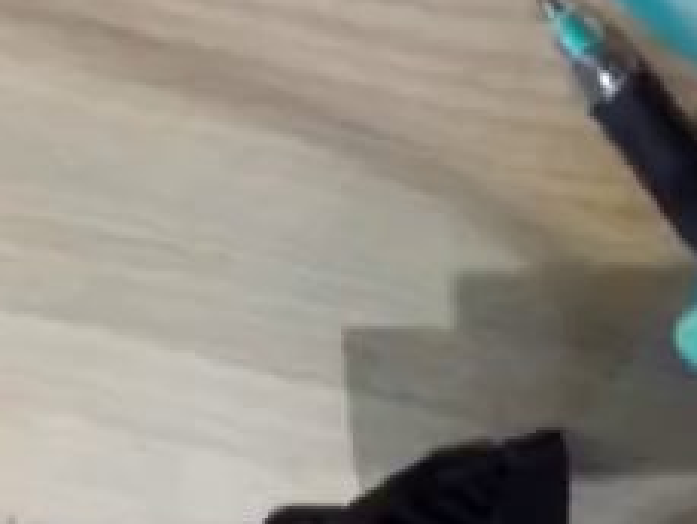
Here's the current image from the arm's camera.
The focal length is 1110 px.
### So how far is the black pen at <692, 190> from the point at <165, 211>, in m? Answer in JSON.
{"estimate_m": 0.087}

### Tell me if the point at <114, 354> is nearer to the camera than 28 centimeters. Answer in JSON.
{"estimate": true}

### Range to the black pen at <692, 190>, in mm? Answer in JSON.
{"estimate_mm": 173}

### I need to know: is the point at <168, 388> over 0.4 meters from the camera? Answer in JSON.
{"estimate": false}

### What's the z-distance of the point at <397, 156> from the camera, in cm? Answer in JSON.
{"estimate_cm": 18.6}

